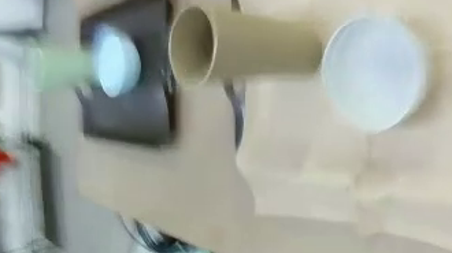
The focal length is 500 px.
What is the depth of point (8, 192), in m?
4.267
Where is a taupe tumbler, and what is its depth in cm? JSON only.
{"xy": [228, 32], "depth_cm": 45.3}
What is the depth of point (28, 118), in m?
4.230
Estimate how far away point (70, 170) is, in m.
3.736
